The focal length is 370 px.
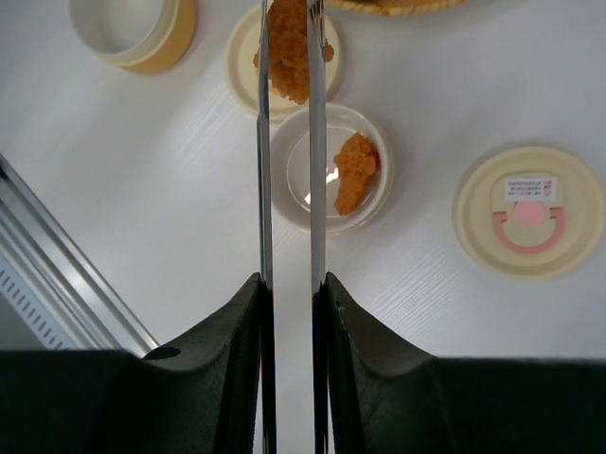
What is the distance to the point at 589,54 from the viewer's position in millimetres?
307

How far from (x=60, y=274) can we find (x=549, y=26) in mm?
575

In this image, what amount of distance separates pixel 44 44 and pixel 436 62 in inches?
17.30

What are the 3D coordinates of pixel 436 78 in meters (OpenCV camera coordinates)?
(0.122, -0.139, 0.335)

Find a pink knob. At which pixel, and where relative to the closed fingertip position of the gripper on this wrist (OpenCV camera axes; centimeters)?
[528, 210], offset (19.5, -3.7, 16.3)

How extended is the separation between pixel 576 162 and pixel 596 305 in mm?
128

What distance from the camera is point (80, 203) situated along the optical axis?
1.437 feet

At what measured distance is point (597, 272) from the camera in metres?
0.319

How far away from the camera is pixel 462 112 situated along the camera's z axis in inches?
13.11

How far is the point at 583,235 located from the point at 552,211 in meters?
0.033

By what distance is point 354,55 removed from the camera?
0.350 meters

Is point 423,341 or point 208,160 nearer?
point 423,341

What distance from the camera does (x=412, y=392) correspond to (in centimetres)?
4.3

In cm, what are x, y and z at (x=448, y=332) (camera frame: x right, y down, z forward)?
(13.9, 9.8, 35.3)

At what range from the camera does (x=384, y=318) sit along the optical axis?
0.365 meters

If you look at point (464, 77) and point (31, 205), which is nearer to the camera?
point (464, 77)

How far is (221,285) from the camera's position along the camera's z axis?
40.3 centimetres

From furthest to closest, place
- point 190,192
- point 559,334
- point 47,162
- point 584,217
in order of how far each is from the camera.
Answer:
point 47,162 → point 190,192 → point 559,334 → point 584,217

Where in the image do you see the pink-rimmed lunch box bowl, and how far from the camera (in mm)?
(377,203), 304 mm
